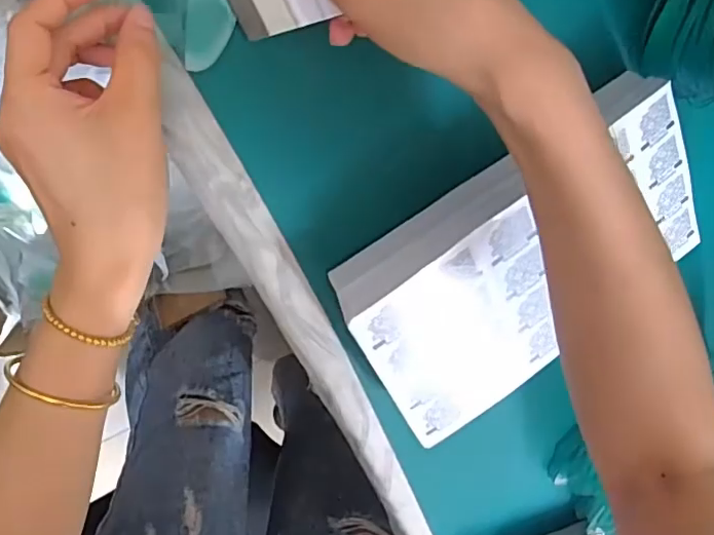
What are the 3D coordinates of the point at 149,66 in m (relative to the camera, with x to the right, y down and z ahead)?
(-0.083, -0.086, 0.248)

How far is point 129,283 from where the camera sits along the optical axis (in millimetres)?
248

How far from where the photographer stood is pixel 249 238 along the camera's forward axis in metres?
0.35

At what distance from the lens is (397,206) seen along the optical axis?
0.38 m

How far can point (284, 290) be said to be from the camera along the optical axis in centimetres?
37.6

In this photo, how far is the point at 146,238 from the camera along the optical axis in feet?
0.82

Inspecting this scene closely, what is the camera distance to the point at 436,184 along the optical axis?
377 millimetres

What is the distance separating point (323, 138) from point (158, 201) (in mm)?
113

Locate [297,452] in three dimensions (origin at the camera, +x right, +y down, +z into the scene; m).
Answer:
(-0.073, 0.244, 0.820)

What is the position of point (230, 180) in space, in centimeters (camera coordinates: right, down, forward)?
(-6.7, -4.6, 33.2)

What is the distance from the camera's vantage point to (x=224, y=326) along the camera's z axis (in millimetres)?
711

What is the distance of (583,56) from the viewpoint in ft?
1.28

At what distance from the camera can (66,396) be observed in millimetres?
259

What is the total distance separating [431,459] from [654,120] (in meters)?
0.30
